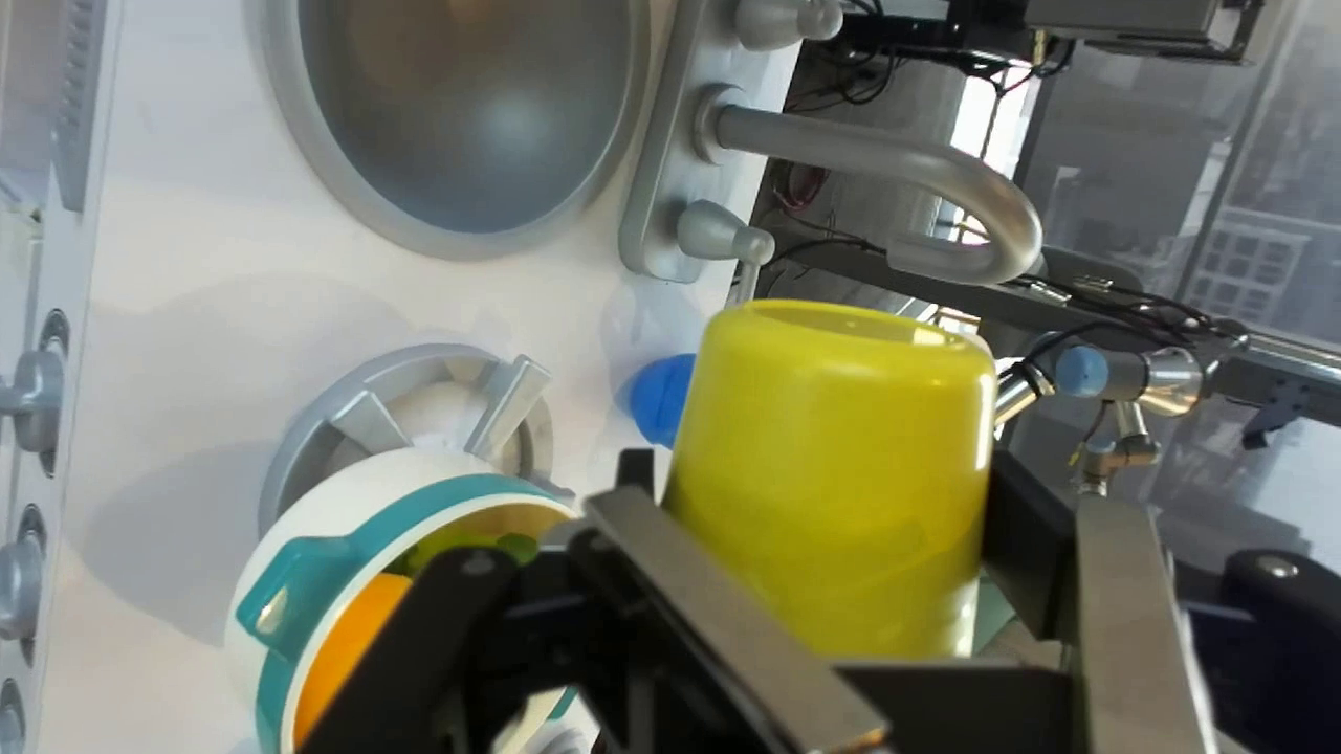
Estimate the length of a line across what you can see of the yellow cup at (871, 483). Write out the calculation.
Actual span ≈ 5.4 cm
Edges: (673, 462), (984, 496)
Span in the image = √((984 - 673)² + (496 - 462)²) = 313 px
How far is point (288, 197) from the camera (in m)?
0.252
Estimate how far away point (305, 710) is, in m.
0.225
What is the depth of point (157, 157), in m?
0.222
